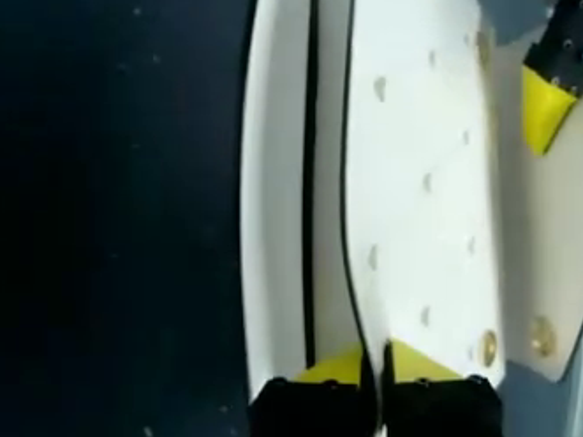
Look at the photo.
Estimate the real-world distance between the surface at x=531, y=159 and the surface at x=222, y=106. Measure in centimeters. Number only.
14.3
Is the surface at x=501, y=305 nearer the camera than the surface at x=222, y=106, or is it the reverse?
surface at x=222, y=106
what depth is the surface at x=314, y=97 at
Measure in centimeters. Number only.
14.2
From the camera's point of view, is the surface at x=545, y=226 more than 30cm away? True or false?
false
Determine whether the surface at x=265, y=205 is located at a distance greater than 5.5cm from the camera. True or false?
true
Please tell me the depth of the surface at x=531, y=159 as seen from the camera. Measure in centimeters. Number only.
15.3
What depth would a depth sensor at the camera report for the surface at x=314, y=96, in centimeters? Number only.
14.2
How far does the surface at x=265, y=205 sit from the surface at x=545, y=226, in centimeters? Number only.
12.6
